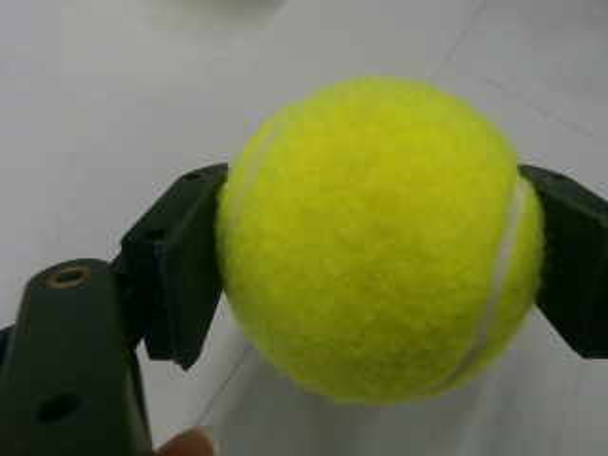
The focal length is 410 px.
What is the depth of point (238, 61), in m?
0.164
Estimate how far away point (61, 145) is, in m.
0.144
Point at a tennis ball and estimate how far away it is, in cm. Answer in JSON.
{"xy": [379, 223], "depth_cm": 7.3}
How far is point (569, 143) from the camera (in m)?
0.160
